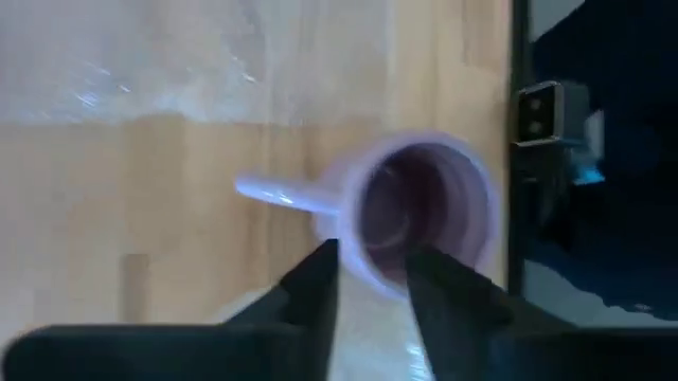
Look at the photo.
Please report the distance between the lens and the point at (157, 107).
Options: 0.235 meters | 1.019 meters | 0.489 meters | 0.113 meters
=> 0.235 meters
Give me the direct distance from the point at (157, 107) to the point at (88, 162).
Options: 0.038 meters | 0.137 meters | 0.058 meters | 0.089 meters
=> 0.058 meters
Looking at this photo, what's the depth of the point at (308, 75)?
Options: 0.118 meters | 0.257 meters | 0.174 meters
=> 0.257 meters
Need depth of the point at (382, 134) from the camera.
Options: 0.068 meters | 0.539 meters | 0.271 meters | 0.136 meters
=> 0.271 meters
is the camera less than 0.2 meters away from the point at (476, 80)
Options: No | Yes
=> No
